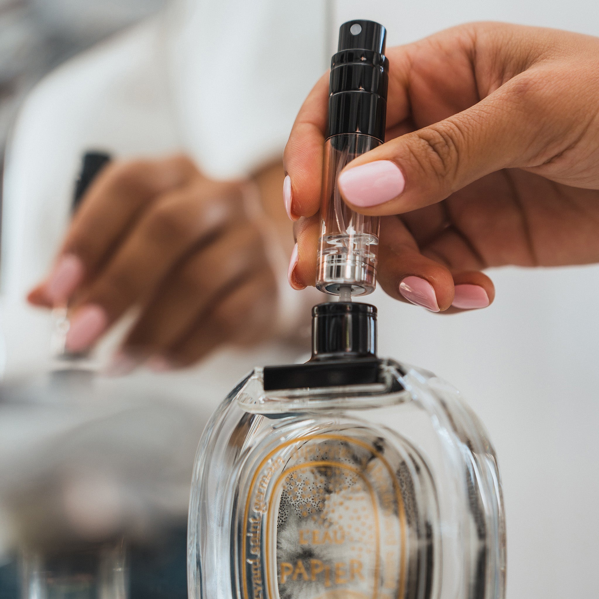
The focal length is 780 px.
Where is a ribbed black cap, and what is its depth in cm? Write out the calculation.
Location: (359, 80)
Edges: (356, 132), (363, 19)
Apparent size = √((363 - 356)² + (132 - 19)²) = 113 px
Physical size ≈ 2.9 cm
Depth = focal length · physical size / apparent size = 780 · 2.9 / 113 = 20.0 cm
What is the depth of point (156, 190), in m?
0.265
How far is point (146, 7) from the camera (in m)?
0.258
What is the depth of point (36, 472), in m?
0.246
